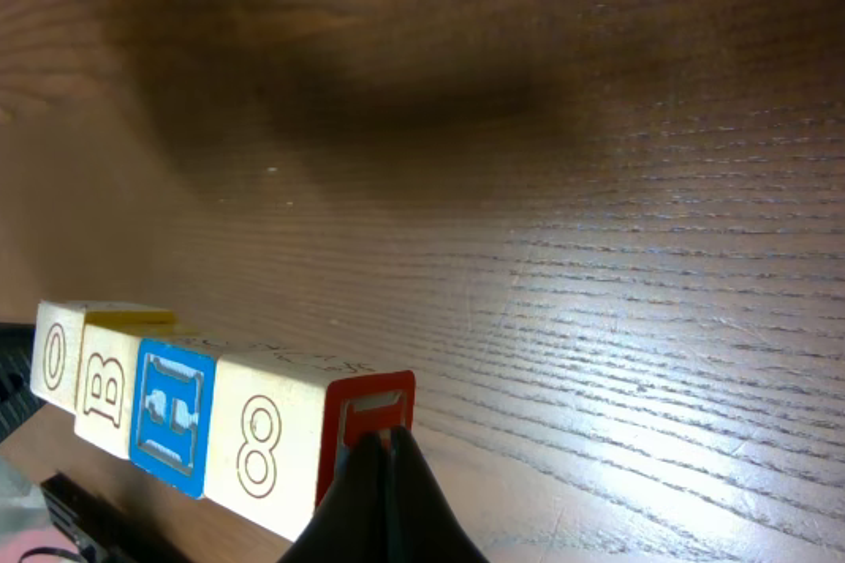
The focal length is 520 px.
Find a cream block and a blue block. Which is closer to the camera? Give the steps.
Cream block: pixel (64, 317), depth ≈ 14.1 cm
Blue block: pixel (176, 370), depth ≈ 10.9 cm
Comparison: 10.9 < 14.1
Answer: blue block
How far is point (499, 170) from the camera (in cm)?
17.0
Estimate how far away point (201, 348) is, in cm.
10.7
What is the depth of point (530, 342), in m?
0.181
